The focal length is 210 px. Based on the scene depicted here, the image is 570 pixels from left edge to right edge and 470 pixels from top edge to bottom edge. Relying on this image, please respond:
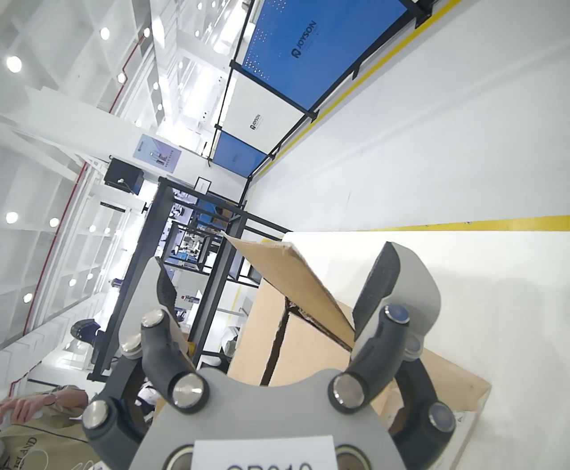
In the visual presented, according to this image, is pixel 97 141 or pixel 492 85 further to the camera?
pixel 97 141

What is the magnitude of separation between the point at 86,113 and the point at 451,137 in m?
5.038

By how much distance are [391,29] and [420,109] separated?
0.988 metres

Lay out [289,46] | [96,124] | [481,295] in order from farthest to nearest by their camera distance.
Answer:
[96,124] → [289,46] → [481,295]

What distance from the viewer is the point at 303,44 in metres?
1.920

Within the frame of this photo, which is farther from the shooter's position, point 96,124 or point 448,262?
point 96,124

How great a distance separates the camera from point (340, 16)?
159.0cm

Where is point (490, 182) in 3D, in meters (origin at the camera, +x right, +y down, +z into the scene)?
(0.822, -0.215, 0.780)

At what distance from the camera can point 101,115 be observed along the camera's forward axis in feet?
11.403

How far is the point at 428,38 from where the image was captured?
1307 mm

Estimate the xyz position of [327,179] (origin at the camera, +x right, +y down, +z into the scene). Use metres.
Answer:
(0.441, -0.524, 1.960)

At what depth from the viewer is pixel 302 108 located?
2.718 metres

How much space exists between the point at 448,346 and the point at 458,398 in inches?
4.16

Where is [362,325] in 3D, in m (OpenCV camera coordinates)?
(0.031, 0.033, 0.081)

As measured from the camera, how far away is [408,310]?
7.3cm

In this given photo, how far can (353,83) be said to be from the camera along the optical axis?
2116 millimetres

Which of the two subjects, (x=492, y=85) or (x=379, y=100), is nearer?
(x=492, y=85)

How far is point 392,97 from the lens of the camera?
1481mm

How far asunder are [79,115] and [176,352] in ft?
16.985

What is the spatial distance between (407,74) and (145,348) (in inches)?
79.24

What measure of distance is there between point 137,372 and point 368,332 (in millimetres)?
81

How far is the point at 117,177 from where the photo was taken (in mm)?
3852

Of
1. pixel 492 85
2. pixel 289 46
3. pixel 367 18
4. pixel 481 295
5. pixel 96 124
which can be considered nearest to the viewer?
pixel 481 295
